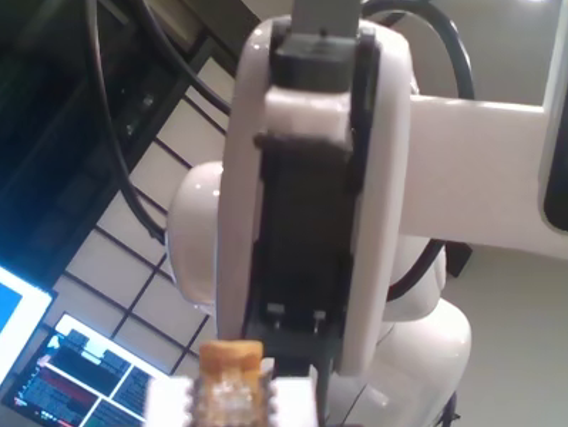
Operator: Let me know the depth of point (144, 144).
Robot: 354.9 cm
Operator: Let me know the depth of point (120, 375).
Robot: 296.3 cm
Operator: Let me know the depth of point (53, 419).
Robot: 278.4 cm
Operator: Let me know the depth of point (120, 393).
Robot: 295.6 cm
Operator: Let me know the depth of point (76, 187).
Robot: 338.8 cm
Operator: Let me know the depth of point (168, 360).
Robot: 379.3 cm
